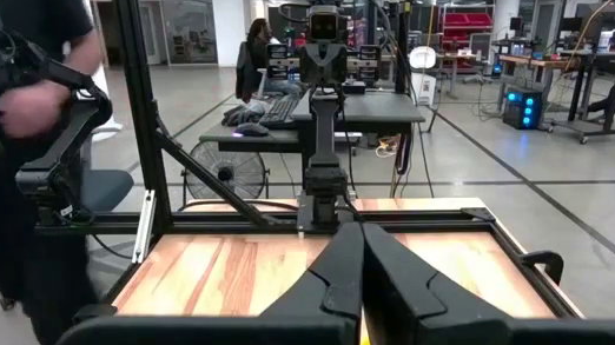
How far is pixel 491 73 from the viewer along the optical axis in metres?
5.307

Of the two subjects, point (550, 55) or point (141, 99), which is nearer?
point (141, 99)

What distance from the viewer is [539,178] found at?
323.4cm

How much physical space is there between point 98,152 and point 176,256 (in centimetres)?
342.7

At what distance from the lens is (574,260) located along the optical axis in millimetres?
2123

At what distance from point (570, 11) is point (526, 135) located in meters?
1.733

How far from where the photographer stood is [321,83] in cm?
59.7

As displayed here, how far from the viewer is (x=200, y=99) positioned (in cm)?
508.6

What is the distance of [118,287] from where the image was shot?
0.685 m

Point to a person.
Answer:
(19,137)

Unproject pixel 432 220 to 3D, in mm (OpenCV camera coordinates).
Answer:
(288, 111, 863)

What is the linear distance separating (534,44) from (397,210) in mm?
4861

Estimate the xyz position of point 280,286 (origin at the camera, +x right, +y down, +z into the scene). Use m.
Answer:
(-0.046, 0.202, 0.677)

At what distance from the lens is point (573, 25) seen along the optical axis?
4393 millimetres

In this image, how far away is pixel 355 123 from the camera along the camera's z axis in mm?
1277

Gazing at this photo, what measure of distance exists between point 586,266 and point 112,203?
2510 millimetres

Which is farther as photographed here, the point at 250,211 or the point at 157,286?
the point at 250,211
